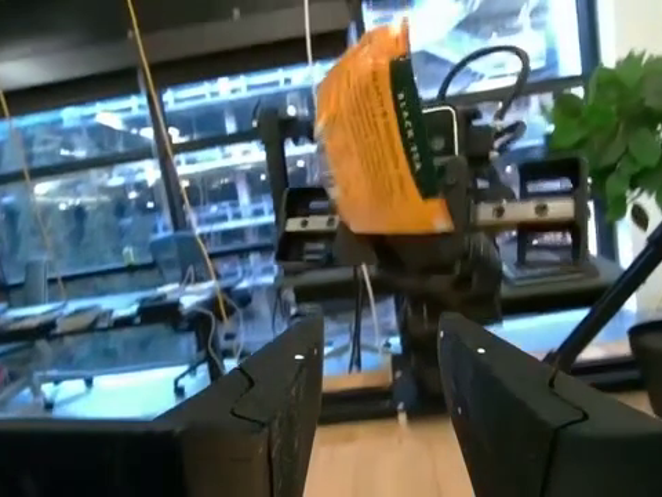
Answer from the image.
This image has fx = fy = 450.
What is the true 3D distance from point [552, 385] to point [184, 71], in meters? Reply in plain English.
Measured point to point, point [552, 385] and point [184, 71] are 3.391 m apart.
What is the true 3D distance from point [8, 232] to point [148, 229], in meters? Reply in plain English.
Measured point to point, point [8, 232] and point [148, 229] are 1.081 m apart.
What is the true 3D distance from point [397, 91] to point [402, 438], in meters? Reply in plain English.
Measured point to point, point [397, 91] and point [402, 438] are 0.536 m apart.
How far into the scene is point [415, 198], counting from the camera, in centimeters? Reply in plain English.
Point [415, 198] appears at a camera distance of 14.6 cm.
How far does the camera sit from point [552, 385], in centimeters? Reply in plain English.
Looking through the camera, point [552, 385] is about 6.7 cm away.
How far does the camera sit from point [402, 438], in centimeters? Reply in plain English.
Point [402, 438] has a depth from the camera of 57.7 cm.
